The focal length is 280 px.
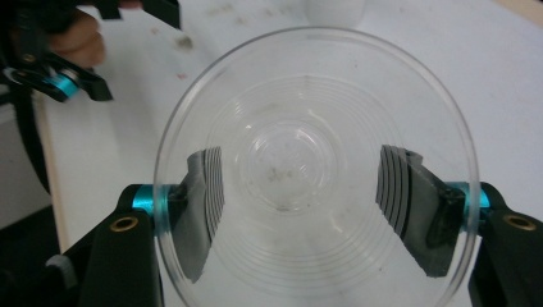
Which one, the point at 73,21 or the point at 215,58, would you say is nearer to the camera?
the point at 73,21

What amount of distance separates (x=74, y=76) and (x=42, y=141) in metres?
0.142

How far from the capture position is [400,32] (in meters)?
0.311

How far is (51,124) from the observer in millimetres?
291

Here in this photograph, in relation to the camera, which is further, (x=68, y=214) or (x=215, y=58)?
(x=215, y=58)

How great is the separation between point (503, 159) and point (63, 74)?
341 mm

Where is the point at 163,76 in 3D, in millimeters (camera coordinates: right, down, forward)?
(-121, -86, 311)

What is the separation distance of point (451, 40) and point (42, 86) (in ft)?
1.227

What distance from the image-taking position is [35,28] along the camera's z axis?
7.36 inches

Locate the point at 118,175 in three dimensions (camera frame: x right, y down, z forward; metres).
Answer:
(-0.139, 0.021, 0.252)

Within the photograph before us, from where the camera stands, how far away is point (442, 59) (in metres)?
0.287

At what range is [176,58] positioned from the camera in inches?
12.72

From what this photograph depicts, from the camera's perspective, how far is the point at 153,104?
291mm

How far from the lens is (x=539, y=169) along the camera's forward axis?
220 millimetres

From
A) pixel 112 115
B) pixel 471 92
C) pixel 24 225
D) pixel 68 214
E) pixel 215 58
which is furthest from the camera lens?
pixel 24 225

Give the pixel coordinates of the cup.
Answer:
(314, 173)

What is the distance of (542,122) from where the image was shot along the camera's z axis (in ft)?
0.791

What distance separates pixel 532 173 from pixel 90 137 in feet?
1.291
